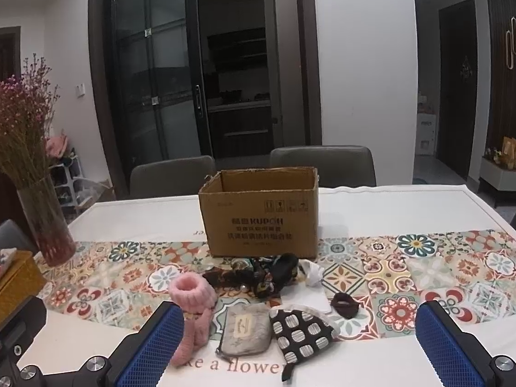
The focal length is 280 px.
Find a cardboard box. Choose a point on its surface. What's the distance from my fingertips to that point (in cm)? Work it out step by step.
Where the fingertips would meet: pixel (301, 298), depth ≈ 12.9 cm
Cardboard box: pixel (255, 212), depth ≈ 53.4 cm
Ahead = object depth − fingertip depth = 53.4 − 12.9 = 40.5 cm
Right of the fingertips ≈ -8.5 cm
Down from the fingertips ≈ -5.3 cm
Straight-line distance = √(ahead² + right² + down²) = √(40.5² + (-8.5)² + (-5.3)²) = 41.7 cm
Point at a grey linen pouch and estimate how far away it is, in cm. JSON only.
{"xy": [247, 328], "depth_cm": 41.1}
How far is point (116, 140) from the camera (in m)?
1.73
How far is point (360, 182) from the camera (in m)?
0.95
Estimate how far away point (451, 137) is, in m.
3.06
